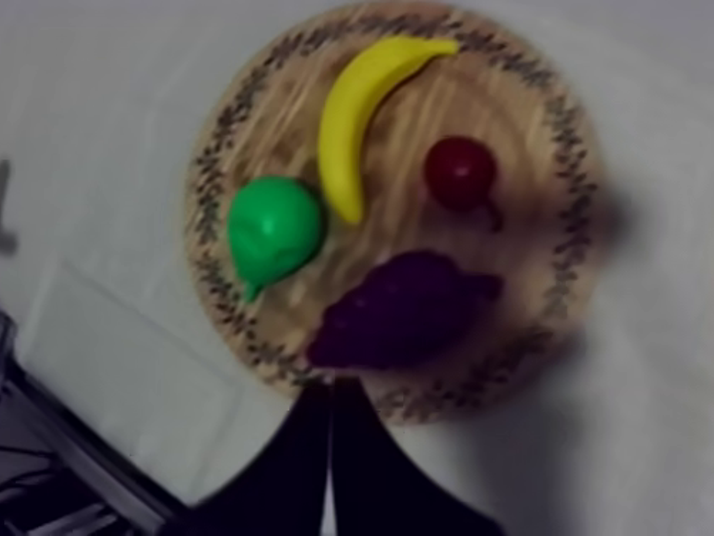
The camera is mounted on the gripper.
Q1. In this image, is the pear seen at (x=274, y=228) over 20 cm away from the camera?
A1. Yes

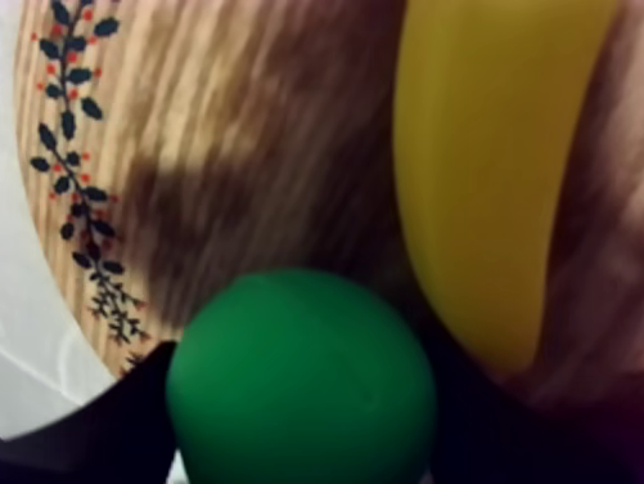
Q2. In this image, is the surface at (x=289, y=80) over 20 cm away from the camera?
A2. No

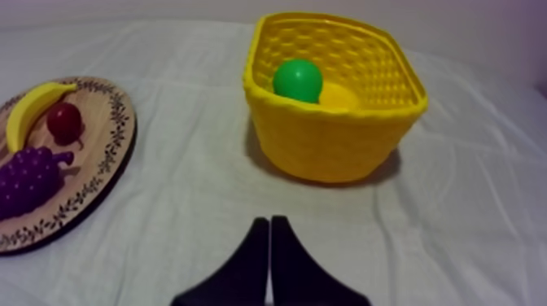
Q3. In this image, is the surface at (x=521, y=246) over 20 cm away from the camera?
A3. Yes

